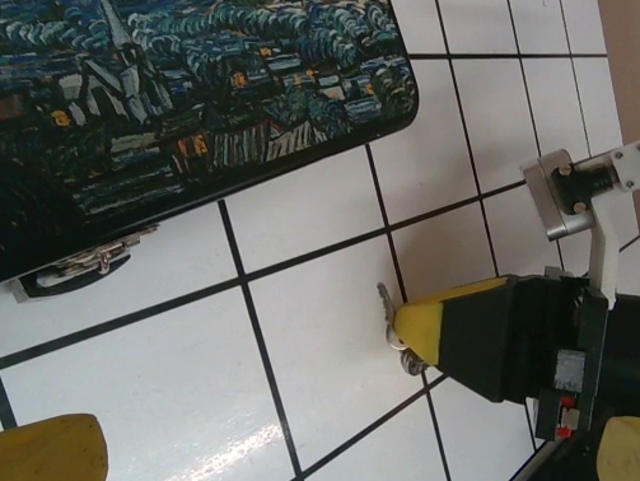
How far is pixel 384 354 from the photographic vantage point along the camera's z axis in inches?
11.10

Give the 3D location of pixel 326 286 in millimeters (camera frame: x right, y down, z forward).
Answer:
(4, 24, 261)

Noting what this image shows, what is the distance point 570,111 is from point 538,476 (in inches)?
12.61

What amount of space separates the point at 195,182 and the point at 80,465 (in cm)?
6.9

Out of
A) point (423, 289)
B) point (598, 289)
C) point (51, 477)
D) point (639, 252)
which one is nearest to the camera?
point (51, 477)

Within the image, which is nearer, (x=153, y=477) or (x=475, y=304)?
(x=153, y=477)

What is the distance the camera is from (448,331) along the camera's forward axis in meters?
0.249

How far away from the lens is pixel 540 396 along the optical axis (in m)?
0.218

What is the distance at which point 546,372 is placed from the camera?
0.729ft

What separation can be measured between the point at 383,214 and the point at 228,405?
0.137 meters

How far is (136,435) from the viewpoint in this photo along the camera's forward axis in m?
0.196

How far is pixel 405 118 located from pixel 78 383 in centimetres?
15.3

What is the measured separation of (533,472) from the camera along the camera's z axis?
0.364 m

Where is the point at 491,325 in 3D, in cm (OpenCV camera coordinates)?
(8.3, 4.1, 23.8)

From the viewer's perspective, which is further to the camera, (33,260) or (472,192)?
(472,192)

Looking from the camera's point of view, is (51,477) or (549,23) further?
(549,23)

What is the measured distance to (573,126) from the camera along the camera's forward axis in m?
0.460

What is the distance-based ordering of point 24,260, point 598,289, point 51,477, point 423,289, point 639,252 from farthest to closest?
point 639,252
point 423,289
point 598,289
point 24,260
point 51,477

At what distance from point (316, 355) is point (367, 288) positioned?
4.9cm

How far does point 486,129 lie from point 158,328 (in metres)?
0.276

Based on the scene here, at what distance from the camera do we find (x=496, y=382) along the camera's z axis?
0.779 feet

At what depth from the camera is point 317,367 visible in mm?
252

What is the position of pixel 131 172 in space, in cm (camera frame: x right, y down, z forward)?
(-4.4, -1.6, 11.9)
